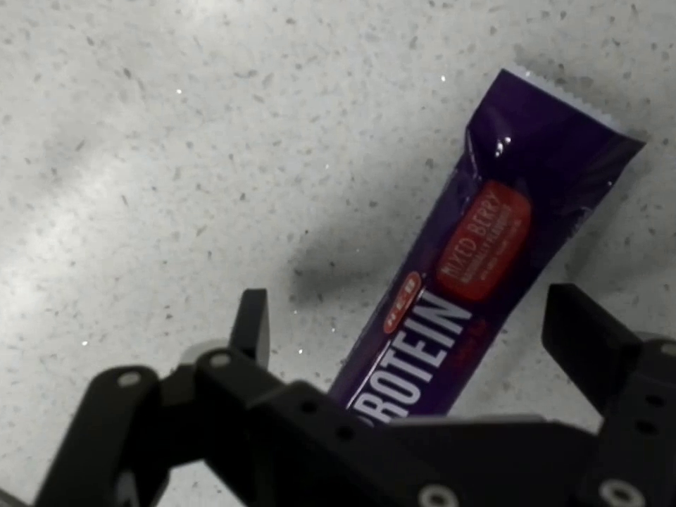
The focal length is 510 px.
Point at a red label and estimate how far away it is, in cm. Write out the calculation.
Position in the image: (491, 233)
Edges: (453, 295), (516, 191)
Apparent size = √((516 - 453)² + (295 - 191)²) = 122 px
True size ≈ 3.6 cm
Distance from the camera = focal length × true size / apparent size = 510 × 3.6 / 122 = 15.0 cm
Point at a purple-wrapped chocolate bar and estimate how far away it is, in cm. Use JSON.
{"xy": [547, 155], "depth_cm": 14.9}
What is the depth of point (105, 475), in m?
0.080
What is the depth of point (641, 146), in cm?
14.7
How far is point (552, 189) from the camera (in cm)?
15.1
